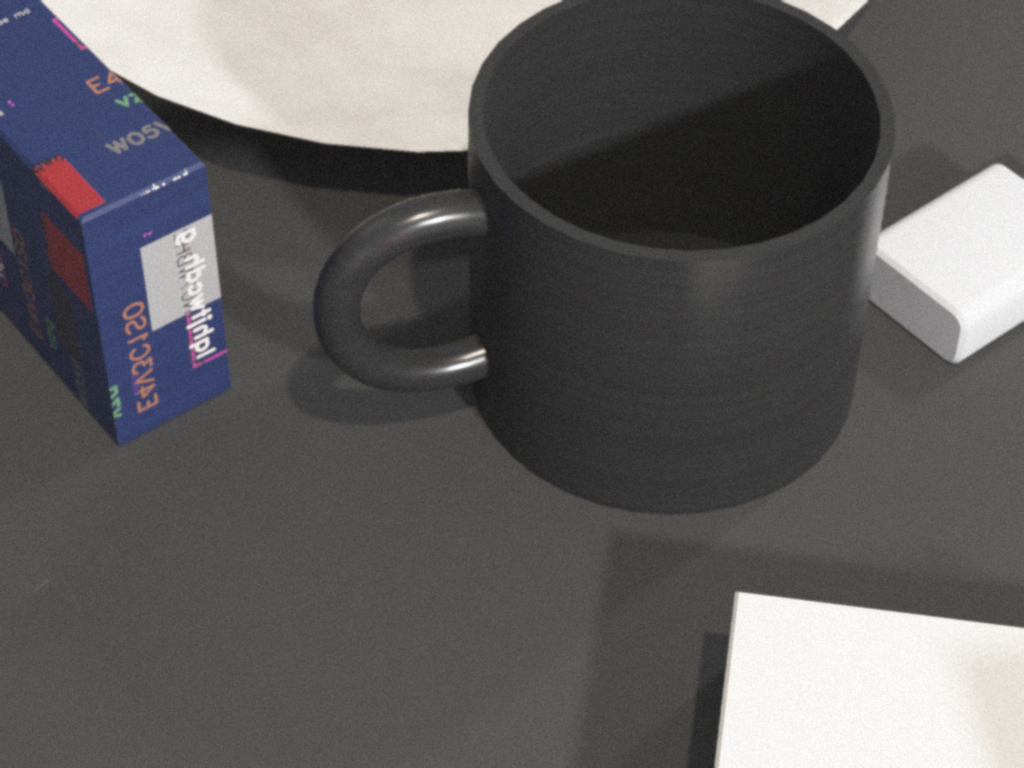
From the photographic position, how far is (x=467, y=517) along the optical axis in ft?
1.721

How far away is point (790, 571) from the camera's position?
51.5 centimetres

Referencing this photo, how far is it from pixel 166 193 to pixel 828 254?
0.445 feet

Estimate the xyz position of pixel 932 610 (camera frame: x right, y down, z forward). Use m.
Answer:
(0.088, 0.048, 0.508)

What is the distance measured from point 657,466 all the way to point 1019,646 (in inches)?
3.45

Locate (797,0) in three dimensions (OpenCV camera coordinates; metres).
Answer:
(0.073, -0.098, 0.620)

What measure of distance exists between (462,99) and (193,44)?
0.232 ft

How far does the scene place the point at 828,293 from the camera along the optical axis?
49.2cm

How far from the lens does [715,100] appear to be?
54.8cm

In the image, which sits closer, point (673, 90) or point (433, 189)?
point (673, 90)

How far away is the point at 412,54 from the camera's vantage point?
0.625 m

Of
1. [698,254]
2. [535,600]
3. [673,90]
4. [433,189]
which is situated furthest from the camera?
[433,189]

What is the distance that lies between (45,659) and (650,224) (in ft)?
0.588

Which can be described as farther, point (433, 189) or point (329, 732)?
point (433, 189)

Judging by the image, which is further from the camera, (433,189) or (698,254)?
(433,189)

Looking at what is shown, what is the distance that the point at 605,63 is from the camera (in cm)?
53.9

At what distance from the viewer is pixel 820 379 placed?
512mm

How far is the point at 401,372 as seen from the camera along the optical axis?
0.520 m

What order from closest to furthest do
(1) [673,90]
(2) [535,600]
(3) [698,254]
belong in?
(3) [698,254], (2) [535,600], (1) [673,90]

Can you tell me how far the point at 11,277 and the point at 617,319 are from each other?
0.486 ft

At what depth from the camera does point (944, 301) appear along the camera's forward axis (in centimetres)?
54.7

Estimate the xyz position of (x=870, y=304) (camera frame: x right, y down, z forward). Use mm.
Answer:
(84, -19, 570)

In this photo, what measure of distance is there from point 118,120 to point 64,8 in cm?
11.2
